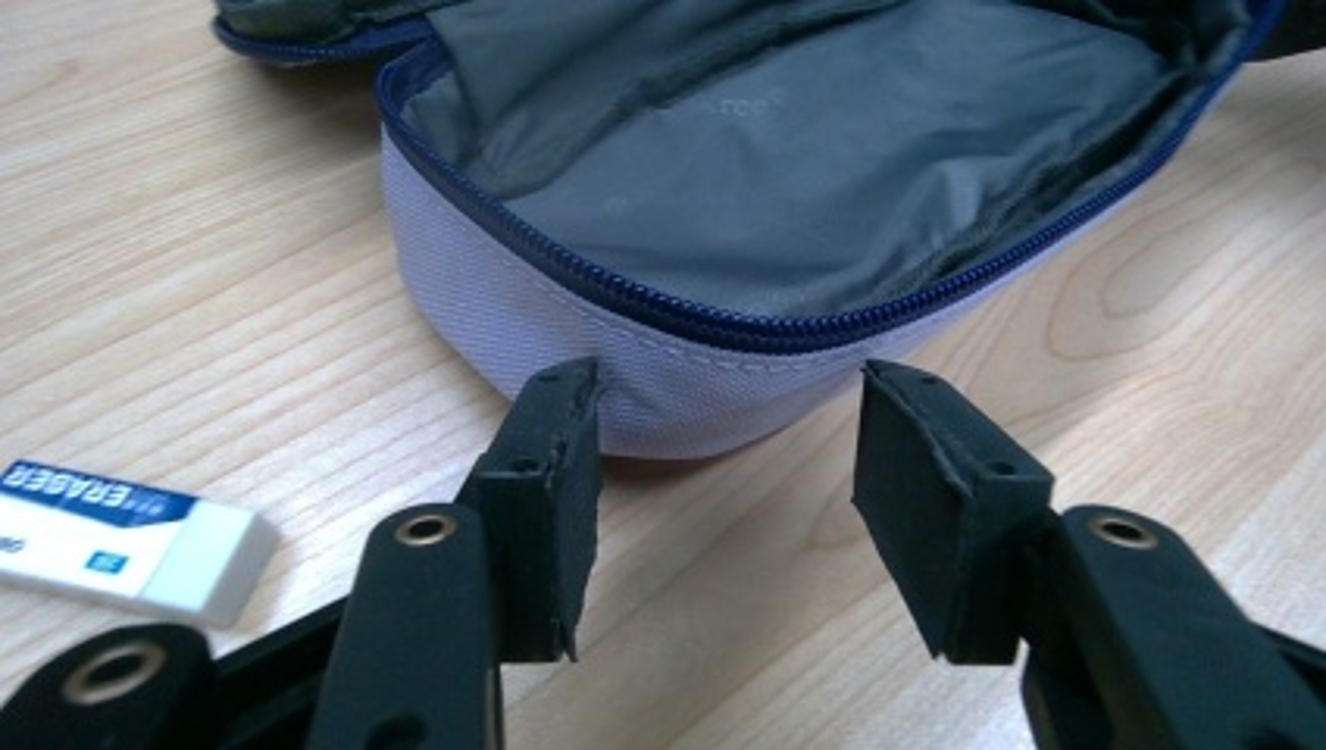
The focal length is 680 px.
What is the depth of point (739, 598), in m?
0.120
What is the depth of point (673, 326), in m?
0.093
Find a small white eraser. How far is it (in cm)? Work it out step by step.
Location: (117, 539)
Endpoints: (119, 601), (144, 485)
Apparent size = sqrt((144 - 119)^2 + (601 - 485)^2) = 119 px
Actual size: about 1.9 cm
Distance = focal length * actual size / apparent size = 680 * 1.9 / 119 = 10.9 cm
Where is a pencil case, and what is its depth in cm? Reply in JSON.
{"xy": [714, 189], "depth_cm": 16.4}
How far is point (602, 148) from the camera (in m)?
0.171
